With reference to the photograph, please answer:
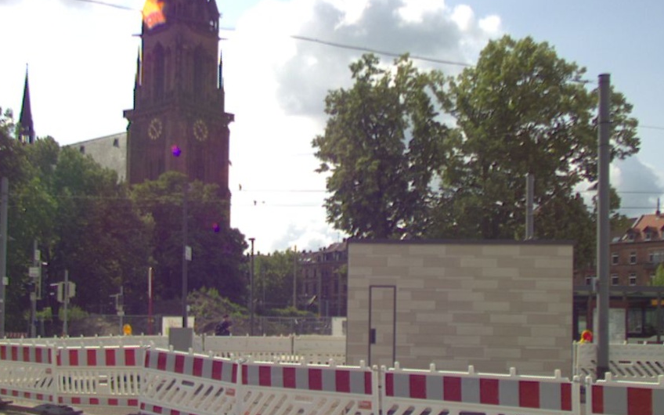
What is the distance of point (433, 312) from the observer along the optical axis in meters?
13.1

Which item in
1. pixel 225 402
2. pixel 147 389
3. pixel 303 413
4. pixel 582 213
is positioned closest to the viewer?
pixel 303 413

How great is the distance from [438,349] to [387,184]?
136 ft

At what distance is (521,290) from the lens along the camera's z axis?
13118 millimetres

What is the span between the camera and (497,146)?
5168 centimetres

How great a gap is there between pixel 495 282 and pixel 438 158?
46426 millimetres

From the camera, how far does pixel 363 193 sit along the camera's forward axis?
197 feet

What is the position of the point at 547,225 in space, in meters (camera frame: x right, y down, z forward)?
(13.32, 1.16, 50.42)

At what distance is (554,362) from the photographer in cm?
1292

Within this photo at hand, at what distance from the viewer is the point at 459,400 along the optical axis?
7829 mm

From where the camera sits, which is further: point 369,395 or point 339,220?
point 339,220

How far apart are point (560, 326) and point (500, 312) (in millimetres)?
970

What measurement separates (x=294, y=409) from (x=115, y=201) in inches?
2023

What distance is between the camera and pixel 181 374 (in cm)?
1048

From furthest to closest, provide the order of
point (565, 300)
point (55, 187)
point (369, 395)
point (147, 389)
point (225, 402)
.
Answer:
1. point (55, 187)
2. point (147, 389)
3. point (225, 402)
4. point (565, 300)
5. point (369, 395)

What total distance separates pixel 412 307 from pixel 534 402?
18.8 ft

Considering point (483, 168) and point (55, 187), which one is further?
point (55, 187)

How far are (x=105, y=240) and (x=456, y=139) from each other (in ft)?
90.9

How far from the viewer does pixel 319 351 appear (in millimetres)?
18286

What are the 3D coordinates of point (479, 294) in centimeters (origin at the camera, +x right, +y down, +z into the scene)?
(241, 142, 1307)

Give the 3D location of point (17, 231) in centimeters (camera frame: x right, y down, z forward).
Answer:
(-2215, 154, 5353)

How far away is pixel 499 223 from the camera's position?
53.6 metres

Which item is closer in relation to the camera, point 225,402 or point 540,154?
point 225,402
